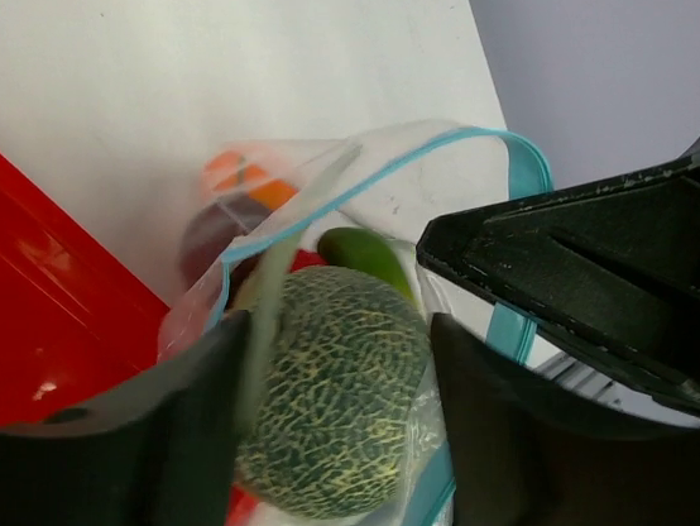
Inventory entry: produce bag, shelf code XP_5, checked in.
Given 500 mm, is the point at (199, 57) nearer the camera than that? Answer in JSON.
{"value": true}
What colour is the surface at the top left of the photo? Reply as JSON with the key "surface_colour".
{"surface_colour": "white"}
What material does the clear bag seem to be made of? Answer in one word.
Plastic
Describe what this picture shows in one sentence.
A black gripper holds the blue-green rim of a clear plastic bag that has a netted-skin melon and other colourful produce-like items inside, on a white surface.
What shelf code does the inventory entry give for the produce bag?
The shelf code is XP_5.
